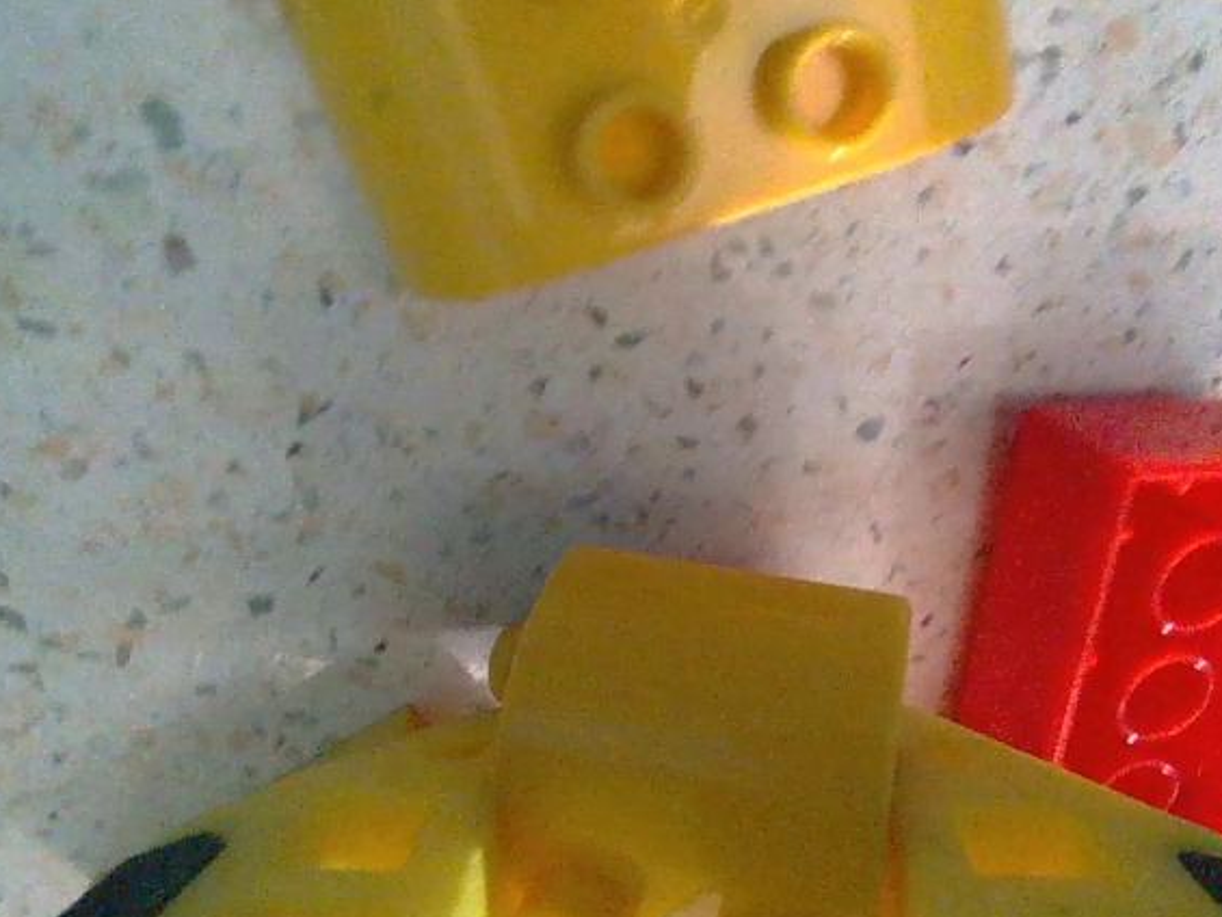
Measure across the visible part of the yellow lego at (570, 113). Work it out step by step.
True size ≈ 5.8 cm
Endpoints: (331, 113), (1000, 113)
Apparent size = 1000 - 331 = 669 px
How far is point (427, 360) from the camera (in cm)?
8.9
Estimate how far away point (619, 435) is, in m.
0.096
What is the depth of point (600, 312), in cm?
9.0
